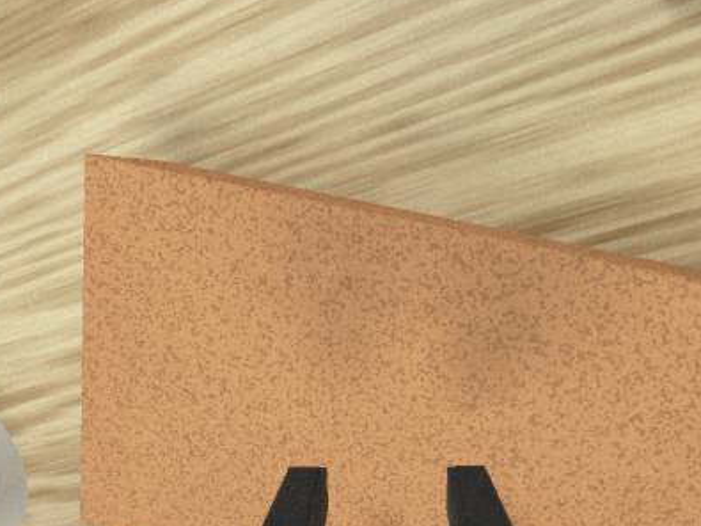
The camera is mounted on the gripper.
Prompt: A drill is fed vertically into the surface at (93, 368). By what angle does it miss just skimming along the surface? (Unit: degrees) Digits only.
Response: 90

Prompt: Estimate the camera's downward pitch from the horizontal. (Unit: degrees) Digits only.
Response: 73

